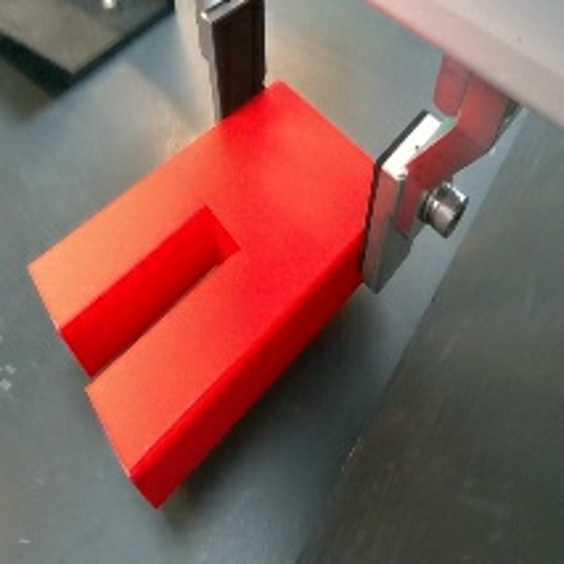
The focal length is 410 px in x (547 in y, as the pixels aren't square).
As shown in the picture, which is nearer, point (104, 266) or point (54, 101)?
point (104, 266)

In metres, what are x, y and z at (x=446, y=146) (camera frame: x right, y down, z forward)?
(0.042, -0.026, 0.104)

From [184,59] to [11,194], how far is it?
0.106 meters

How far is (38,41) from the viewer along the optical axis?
0.779 ft

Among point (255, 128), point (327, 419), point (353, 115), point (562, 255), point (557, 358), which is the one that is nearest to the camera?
point (557, 358)

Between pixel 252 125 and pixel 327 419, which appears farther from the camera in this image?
pixel 252 125

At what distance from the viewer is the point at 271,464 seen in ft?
0.432

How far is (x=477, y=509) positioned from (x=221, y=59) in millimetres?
132

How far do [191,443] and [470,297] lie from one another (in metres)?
0.092

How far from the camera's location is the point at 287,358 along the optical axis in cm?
13.5

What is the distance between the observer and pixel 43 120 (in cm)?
21.4

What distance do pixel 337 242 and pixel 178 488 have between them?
77 mm

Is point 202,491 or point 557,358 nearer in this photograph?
point 557,358

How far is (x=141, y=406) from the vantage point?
114 millimetres

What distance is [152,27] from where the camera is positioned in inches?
9.97

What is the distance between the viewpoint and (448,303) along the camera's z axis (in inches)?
5.45

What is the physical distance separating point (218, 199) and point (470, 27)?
0.095 metres

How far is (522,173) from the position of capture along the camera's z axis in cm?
16.0

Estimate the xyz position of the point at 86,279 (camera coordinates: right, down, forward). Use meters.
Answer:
(-0.062, -0.001, 0.130)

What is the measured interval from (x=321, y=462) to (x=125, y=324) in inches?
2.88

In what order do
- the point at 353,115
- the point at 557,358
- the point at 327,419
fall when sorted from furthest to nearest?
the point at 353,115 > the point at 327,419 > the point at 557,358

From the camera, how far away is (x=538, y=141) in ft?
0.549

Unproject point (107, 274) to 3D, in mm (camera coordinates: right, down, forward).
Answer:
(-55, -2, 131)
